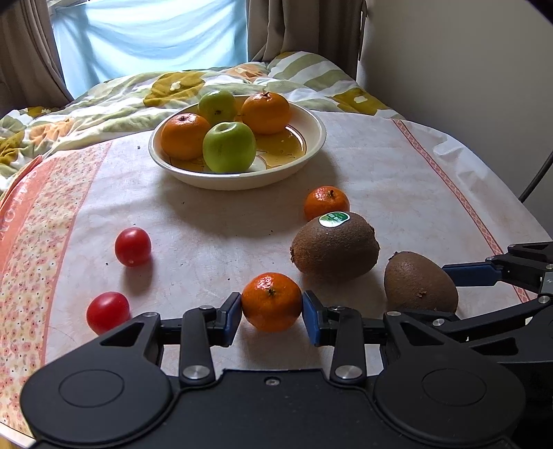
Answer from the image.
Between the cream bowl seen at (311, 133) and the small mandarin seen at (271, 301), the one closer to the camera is the small mandarin.
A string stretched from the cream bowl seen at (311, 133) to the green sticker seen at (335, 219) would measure 15.8cm.
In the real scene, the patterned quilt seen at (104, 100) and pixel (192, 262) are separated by 116.5cm, point to point.
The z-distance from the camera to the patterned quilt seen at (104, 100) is 85.8cm.
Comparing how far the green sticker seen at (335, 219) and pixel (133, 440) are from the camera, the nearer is pixel (133, 440).
